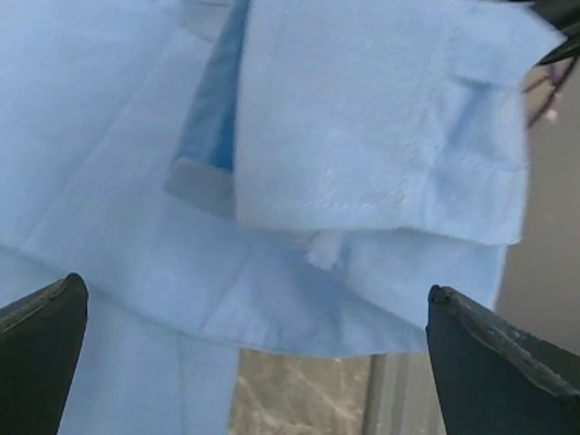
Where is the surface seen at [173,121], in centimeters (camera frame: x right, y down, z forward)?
(-7.4, -6.1, 38.1)

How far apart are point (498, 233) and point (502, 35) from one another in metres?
0.061

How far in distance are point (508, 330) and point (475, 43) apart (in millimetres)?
81

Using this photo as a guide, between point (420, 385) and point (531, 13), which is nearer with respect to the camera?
point (531, 13)

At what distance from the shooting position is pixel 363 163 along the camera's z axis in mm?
163

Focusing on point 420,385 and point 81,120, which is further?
point 420,385

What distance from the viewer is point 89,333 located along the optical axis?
0.309m

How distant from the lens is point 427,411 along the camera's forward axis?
1.318 ft

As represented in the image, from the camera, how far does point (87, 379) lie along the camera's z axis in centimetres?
30.2

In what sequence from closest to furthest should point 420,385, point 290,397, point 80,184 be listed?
1. point 80,184
2. point 290,397
3. point 420,385

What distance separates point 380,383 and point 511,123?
0.256 metres

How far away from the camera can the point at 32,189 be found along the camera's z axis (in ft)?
1.040

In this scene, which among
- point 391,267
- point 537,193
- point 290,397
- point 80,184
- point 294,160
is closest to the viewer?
point 294,160

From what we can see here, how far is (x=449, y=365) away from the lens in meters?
0.132

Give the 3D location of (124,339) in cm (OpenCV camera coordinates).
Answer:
(-8.9, 6.5, 31.9)

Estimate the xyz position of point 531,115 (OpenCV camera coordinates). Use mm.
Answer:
(220, -92, 548)

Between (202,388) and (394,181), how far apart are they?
0.698 feet

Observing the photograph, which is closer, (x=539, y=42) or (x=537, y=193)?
(x=539, y=42)

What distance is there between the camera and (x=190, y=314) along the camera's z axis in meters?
0.346

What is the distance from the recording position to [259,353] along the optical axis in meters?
0.361

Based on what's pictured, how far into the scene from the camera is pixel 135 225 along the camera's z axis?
0.349 metres

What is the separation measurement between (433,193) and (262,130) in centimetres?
5.7

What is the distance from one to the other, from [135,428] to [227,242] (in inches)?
4.69
